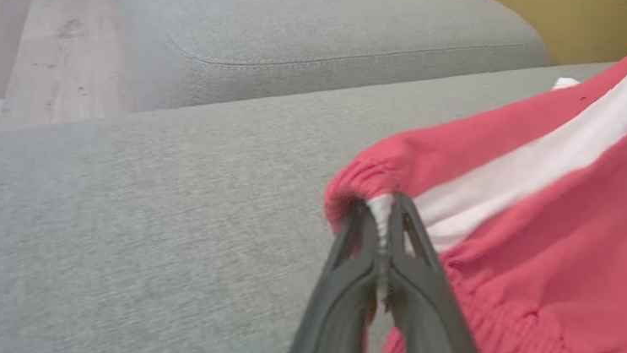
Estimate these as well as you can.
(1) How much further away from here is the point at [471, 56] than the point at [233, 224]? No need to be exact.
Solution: roughly 329 millimeters
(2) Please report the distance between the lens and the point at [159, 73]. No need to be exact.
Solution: roughly 466 millimeters
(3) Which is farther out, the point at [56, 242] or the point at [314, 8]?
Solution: the point at [314, 8]
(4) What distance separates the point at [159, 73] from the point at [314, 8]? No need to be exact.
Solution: roughly 190 millimeters
